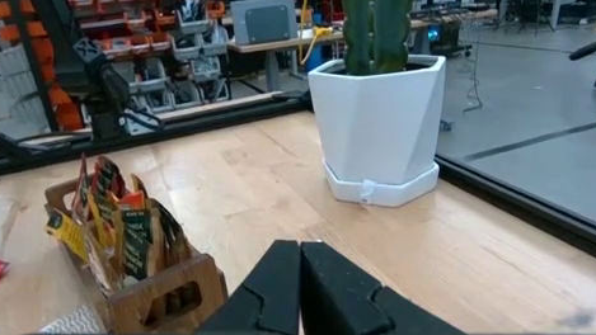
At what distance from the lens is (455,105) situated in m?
3.61

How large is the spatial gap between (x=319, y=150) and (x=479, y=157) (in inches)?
90.31

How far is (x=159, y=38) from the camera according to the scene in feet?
7.09

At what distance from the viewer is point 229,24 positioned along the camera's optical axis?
2321 mm

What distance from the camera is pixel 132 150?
2.203ft

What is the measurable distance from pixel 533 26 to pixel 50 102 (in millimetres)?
4975

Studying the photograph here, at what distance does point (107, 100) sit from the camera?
0.64 m

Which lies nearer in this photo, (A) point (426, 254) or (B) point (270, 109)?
(A) point (426, 254)

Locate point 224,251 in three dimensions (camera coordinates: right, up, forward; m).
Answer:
(-0.072, -0.082, 0.393)

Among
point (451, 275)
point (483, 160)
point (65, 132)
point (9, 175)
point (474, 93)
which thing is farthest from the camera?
point (474, 93)

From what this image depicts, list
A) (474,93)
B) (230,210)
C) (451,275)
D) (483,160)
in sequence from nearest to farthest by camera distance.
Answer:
(451,275) < (230,210) < (483,160) < (474,93)

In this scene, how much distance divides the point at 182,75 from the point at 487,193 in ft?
6.69

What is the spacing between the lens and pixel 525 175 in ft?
7.87

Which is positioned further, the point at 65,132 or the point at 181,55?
the point at 181,55

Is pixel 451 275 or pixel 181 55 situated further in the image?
pixel 181 55

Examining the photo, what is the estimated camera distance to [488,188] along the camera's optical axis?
453mm

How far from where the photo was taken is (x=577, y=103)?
11.524ft

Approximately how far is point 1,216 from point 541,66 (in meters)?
5.21

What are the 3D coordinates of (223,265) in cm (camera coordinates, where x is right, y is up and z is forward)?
(-7.0, -9.1, 37.2)

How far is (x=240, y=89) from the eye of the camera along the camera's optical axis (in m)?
3.26

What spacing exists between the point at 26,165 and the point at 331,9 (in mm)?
3838

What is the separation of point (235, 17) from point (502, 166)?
1737 millimetres

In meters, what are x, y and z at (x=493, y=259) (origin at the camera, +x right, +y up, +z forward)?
(0.166, -0.079, 0.366)
